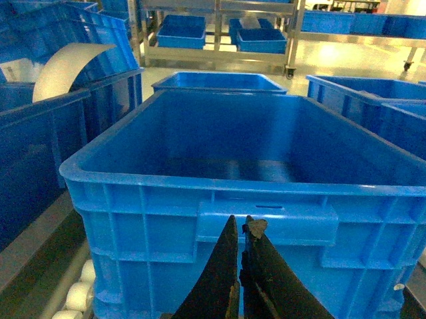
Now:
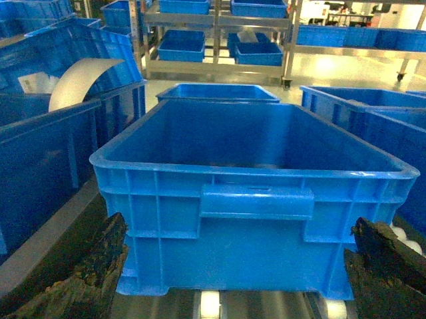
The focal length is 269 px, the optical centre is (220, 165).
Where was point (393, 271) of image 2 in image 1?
on the gripper
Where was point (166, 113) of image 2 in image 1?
[161, 105]
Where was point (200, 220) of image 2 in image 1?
[196, 244]
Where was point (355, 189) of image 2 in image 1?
[387, 208]
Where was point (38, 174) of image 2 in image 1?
[15, 175]
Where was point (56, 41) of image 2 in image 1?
[40, 23]
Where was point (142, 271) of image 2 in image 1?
[128, 297]
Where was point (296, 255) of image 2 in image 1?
[311, 281]
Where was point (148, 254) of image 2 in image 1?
[135, 279]
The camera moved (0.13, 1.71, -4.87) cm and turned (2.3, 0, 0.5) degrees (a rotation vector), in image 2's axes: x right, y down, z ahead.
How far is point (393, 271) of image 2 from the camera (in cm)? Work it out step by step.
Match in image 1: it moves with the camera, so can't triangulate
Depth: about 7.7 cm
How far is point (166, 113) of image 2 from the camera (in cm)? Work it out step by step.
Match in image 1: (161, 105)
Lens distortion: small
With the camera's turn undone = (161, 105) rotated by (-2.3, 0, -0.5) degrees = (161, 117)
Shift in x = 161 - 166 = -5 px, too small to triangulate
Depth: about 59.1 cm
